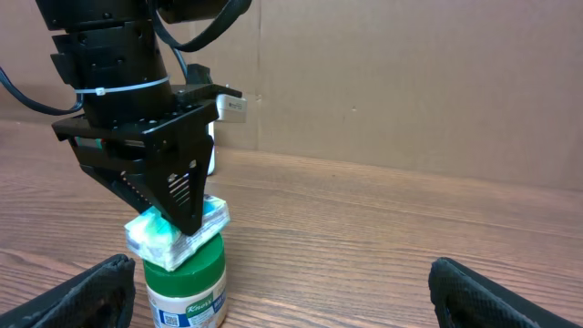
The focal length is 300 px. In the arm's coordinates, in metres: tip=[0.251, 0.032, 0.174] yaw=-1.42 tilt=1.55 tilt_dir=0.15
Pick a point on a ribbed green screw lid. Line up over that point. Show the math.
Ribbed green screw lid: pixel (193, 278)
Spot straight below the gripper: below the picture
Gap right in the picture ≈ -0.067 m
Gap up in the picture ≈ 0.093 m
Picture right, in the arm's axes = (cos(yaw), sin(yaw)) = (cos(-1.42), sin(-1.42)) = (0.150, -0.989)
Picture up, in the arm's axes = (-sin(yaw), cos(yaw)) = (0.989, 0.150)
Move = gap right × picture right + gap up × picture up = -0.067 × (0.150, -0.989) + 0.093 × (0.989, 0.150) = (0.082, 0.080) m
Target = tip + move = (0.251, 0.032) + (0.082, 0.080) = (0.333, 0.112) m
Length of the move = √(0.082² + 0.080²) = 0.115 m
Lined up before moving (within 0.02 m)? 0.115 ≥ 0.02, so no
